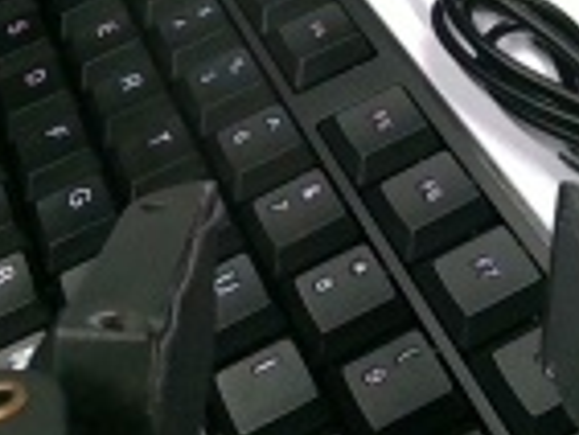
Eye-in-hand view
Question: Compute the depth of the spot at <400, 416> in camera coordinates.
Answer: Approx. 13.9 centimeters.

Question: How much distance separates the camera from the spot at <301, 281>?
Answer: Approx. 15.5 centimeters.

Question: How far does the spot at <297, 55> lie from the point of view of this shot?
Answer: Approx. 18.4 centimeters.

